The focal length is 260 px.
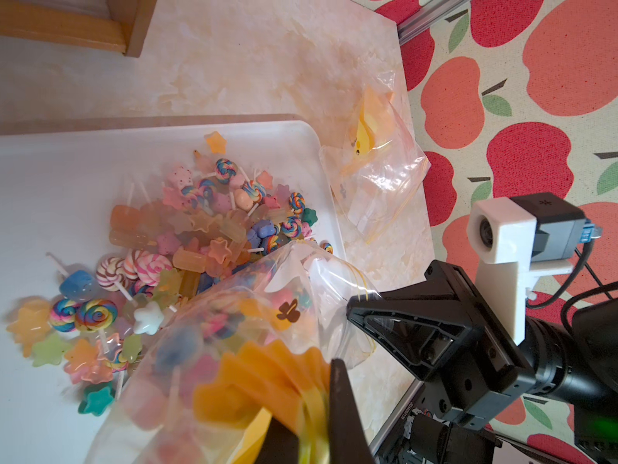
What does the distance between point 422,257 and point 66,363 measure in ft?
1.997

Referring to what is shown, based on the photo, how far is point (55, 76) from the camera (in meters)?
0.199

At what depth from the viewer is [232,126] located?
286 millimetres

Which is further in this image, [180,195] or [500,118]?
[500,118]

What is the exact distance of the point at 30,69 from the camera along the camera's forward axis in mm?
190

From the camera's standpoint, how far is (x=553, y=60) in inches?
18.94

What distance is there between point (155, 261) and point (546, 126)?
693 millimetres

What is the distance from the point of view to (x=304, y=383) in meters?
0.080

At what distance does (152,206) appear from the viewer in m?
0.231

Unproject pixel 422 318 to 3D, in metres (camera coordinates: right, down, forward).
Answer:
(0.081, 0.058, 0.188)

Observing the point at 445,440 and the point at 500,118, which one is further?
the point at 500,118

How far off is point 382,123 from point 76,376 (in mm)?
381

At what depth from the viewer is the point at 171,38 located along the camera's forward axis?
10.19 inches

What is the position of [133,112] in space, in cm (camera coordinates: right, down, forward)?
(-16.1, -10.3, 23.4)

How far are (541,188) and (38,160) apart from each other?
75.7 centimetres

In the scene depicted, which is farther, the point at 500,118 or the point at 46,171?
the point at 500,118

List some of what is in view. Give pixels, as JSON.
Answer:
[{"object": "bag", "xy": [244, 321]}]

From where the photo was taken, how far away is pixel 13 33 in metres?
0.172
